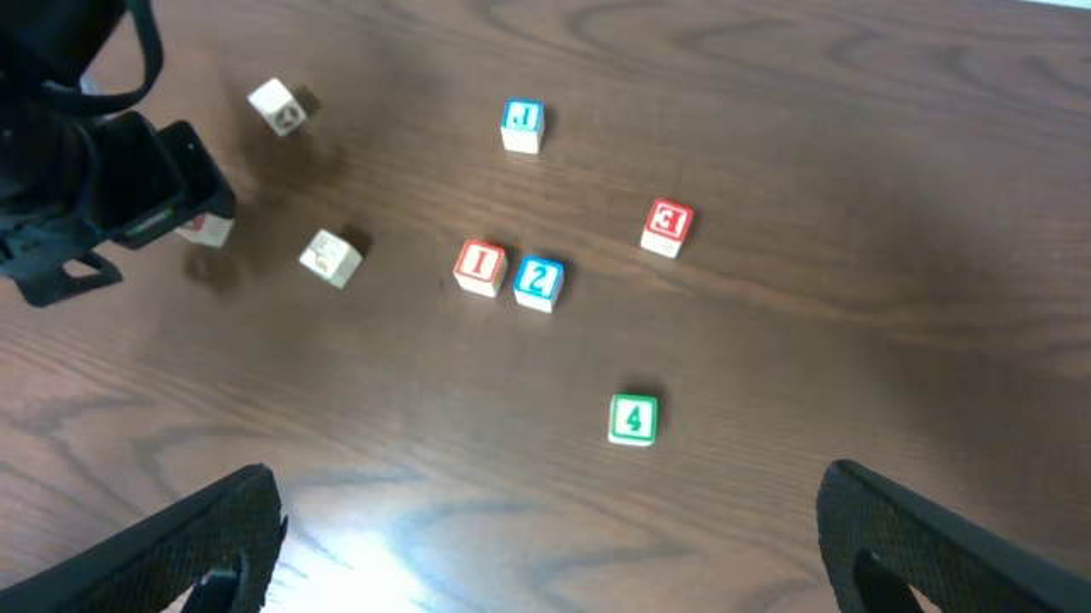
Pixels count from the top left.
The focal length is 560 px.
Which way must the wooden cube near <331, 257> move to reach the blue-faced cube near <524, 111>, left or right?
right

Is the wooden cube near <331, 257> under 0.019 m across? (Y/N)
N

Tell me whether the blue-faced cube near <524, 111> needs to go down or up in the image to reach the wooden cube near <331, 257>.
down

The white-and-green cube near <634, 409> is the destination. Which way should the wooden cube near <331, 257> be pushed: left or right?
right

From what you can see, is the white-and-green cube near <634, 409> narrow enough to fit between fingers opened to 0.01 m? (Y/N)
N

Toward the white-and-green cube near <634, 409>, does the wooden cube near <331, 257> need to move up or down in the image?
down

